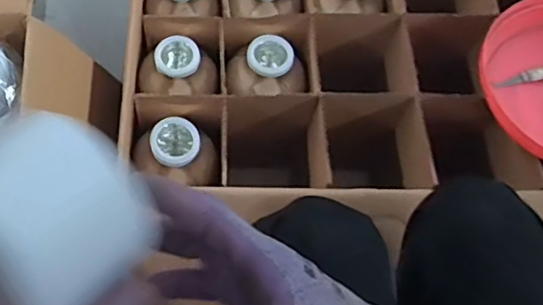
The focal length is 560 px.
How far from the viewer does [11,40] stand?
66.4cm

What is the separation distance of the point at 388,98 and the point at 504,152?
145mm

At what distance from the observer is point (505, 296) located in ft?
1.610

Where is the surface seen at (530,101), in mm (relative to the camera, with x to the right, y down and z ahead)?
(289, -62, 709)

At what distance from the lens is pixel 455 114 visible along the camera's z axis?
28.50 inches

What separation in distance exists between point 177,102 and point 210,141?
65 mm

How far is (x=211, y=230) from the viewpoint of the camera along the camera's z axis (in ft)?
0.972

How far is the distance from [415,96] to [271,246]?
1.504 ft

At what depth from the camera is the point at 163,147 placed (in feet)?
2.124

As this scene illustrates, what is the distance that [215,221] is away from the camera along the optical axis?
0.973 ft

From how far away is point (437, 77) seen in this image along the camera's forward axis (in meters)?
0.895

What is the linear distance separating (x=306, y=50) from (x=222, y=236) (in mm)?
501

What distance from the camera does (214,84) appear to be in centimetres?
74.2

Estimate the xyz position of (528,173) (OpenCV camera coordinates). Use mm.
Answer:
(285, 20, 712)

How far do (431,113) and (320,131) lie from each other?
142 mm

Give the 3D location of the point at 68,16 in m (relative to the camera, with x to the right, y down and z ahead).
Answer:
(-0.383, -0.256, 0.997)

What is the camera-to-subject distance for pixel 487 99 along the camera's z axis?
70.4 cm
